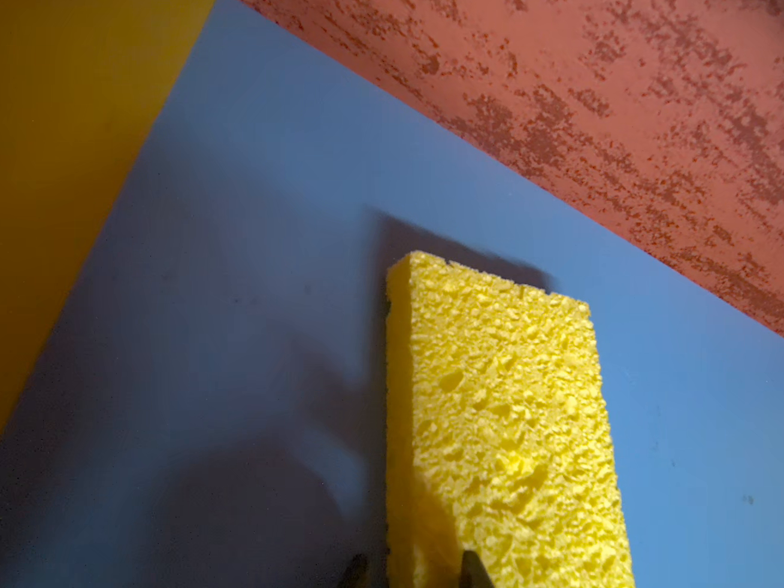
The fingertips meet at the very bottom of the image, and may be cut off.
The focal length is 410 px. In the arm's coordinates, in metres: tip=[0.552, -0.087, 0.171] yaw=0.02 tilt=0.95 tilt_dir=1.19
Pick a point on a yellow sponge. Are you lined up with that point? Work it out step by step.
Yellow sponge: at (501, 466)
Going straight down, the gripper lands at: (416, 573)
Error right in the picture ≈ 0.021 m
Error up in the picture ≈ 0.024 m
Picture right, in the arm's axes = (cos(yaw), sin(yaw)) = (cos(0.02), sin(0.02)) = (1.000, 0.020)
Picture up, in the arm's axes = (-sin(yaw), cos(yaw)) = (-0.020, 1.000)
Move = error right × picture right + error up × picture up = 0.021 × (1.000, 0.020) + 0.024 × (-0.020, 1.000) = (0.021, 0.024) m
Target = tip + move = (0.552, -0.087) + (0.021, 0.024) = (0.573, -0.063) m
Distance to move = √(0.021² + 0.024²) = 0.032 m
Lined up (within 0.02 m)? 0.032 ≥ 0.02, so no
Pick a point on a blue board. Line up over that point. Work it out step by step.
Blue board: at (177, 503)
Going straight down, the gripper lands at: (416, 573)
Error right in the picture ≈ -0.053 m
Error up in the picture ≈ 0.014 m
Picture right, in the arm's axes = (cos(yaw), sin(yaw)) = (cos(0.02), sin(0.02)) = (1.000, 0.020)
Picture up, in the arm's axes = (-sin(yaw), cos(yaw)) = (-0.020, 1.000)
Move = error right × picture right + error up × picture up = -0.053 × (1.000, 0.020) + 0.014 × (-0.020, 1.000) = (-0.053, 0.013) m
Target = tip + move = (0.552, -0.087) + (-0.053, 0.013) = (0.499, -0.074) m
Distance to move = √((-0.053)² + 0.013²) = 0.055 m
Lined up to begin with (within 0.02 m)? 0.055 ≥ 0.02, so no
